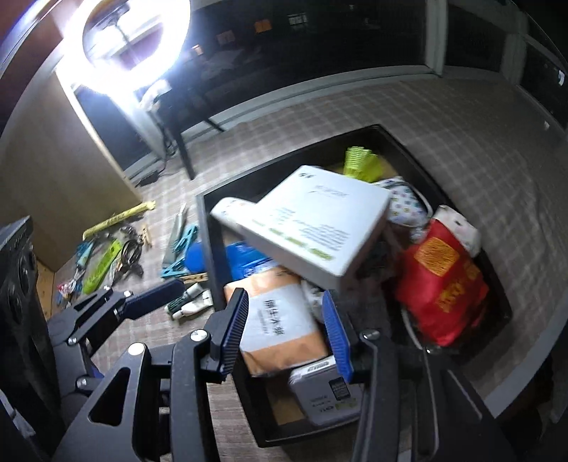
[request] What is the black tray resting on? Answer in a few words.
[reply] A table with a checked covering
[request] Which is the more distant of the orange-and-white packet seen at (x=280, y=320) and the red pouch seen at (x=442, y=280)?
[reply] orange-and-white packet
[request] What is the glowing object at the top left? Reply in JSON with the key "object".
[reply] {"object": "ring light"}
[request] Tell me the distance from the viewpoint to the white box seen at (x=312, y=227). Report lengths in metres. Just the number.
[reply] 0.204
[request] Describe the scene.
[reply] A black tray filled with boxes and packets sits on a table with a checked, greyish covering. Tools and small items lie on the table to the left of the tray, and a bright ring light stands behind them. Black gripper parts, with one blue tip, reach in from the bottom of the view.
